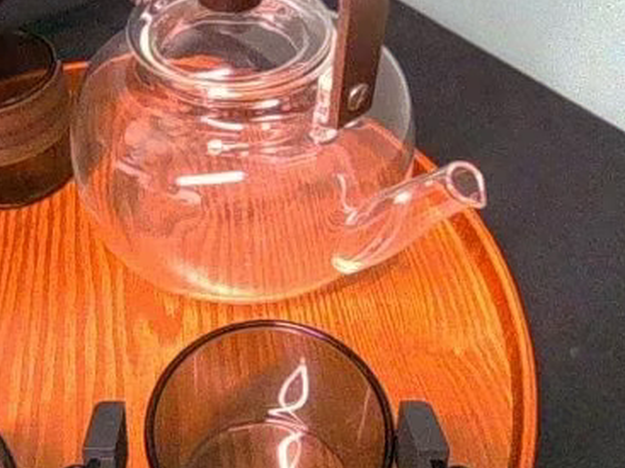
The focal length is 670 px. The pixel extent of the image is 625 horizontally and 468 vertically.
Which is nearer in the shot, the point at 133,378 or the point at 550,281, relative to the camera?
the point at 133,378

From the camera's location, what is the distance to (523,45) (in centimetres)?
40.5

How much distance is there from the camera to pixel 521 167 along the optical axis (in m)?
0.348

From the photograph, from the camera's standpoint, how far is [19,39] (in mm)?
309

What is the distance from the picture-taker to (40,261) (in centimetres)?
28.6

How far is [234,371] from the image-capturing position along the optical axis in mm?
199

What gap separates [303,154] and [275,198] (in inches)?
0.72

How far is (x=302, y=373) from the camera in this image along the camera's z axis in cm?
20.2

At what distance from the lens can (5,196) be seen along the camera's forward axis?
29.9cm

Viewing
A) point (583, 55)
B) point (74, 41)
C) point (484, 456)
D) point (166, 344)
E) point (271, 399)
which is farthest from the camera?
point (74, 41)

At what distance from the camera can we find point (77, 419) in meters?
0.237

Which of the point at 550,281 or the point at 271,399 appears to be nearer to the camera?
the point at 271,399

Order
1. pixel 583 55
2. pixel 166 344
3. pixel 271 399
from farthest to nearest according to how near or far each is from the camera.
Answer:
pixel 583 55 > pixel 166 344 > pixel 271 399

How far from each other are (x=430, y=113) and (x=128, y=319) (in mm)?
203

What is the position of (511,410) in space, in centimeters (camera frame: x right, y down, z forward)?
(7.0, 6.3, 24.8)

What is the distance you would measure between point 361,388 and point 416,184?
70 mm

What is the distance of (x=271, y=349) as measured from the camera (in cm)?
19.7

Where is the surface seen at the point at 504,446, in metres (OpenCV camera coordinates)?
(0.065, 0.073, 0.238)

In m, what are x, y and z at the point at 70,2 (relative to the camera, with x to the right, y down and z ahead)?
(-0.168, -0.162, 0.448)

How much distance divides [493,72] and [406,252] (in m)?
0.161

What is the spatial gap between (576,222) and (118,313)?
0.211 metres

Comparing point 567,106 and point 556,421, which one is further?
point 567,106

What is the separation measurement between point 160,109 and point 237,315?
89 mm
